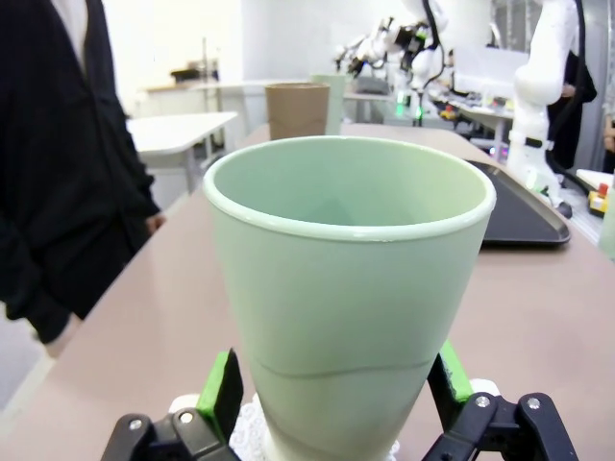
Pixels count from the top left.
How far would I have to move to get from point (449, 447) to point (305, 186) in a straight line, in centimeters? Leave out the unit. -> 9.7
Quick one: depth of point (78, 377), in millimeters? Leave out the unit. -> 207
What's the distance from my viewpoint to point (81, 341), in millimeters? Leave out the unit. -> 241
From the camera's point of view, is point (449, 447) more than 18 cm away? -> no
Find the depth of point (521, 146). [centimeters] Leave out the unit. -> 82.3
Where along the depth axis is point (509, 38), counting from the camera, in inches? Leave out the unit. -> 140.3
